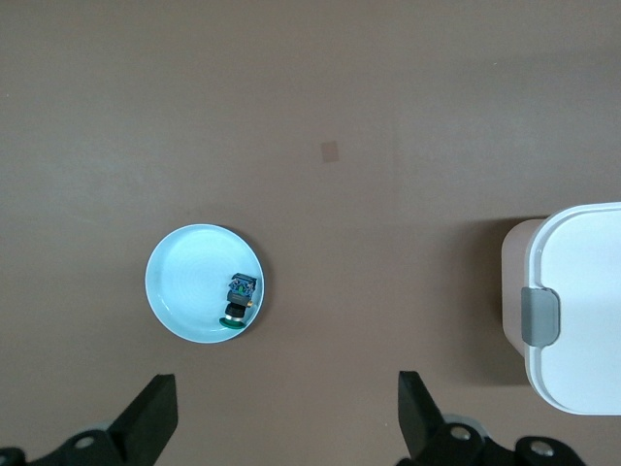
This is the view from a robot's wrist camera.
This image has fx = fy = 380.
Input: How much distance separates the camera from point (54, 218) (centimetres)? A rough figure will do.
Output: It's about 60 cm away.
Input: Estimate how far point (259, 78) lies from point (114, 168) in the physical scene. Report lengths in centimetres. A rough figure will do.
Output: Around 26 cm, point to point.
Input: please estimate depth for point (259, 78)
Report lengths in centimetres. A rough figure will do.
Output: It's about 55 cm away.
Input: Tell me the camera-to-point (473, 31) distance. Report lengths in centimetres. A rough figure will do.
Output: Somewhere near 53 cm.
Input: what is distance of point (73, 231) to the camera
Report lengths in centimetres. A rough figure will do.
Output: 60 cm from the camera.
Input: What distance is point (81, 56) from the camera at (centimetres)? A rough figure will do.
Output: 57 cm from the camera.
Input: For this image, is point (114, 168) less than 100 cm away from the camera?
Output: Yes
